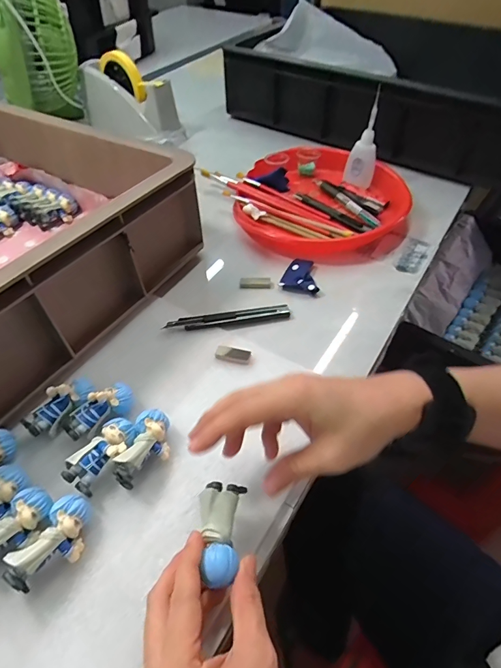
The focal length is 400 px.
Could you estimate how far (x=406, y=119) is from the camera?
0.65 meters

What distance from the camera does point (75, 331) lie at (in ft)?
1.25

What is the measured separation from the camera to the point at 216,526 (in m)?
0.27

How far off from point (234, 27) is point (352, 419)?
1497 mm

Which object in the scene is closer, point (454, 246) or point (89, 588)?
point (89, 588)

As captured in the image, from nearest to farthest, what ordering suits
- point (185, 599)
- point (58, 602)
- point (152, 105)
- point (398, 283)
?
point (185, 599) < point (58, 602) < point (398, 283) < point (152, 105)

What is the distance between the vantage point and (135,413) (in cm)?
35.3

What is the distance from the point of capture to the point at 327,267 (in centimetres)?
49.3

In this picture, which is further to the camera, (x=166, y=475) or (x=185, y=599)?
(x=166, y=475)

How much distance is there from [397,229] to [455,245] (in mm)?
296

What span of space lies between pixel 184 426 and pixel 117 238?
0.624 feet

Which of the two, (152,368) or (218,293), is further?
(218,293)

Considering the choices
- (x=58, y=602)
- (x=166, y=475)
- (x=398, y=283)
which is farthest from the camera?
(x=398, y=283)

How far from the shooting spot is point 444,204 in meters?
0.62

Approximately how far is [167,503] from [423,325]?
0.53 metres

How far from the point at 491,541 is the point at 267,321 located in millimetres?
1152

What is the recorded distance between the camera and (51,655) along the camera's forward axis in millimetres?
251

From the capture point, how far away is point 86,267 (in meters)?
0.36

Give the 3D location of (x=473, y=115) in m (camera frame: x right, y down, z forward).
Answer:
(0.349, -0.342, 0.625)

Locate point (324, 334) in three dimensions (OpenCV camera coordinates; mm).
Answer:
(80, 1, 434)

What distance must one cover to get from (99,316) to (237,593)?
282mm

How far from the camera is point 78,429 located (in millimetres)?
331

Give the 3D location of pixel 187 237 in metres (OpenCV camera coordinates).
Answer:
(-0.078, -0.119, 0.495)
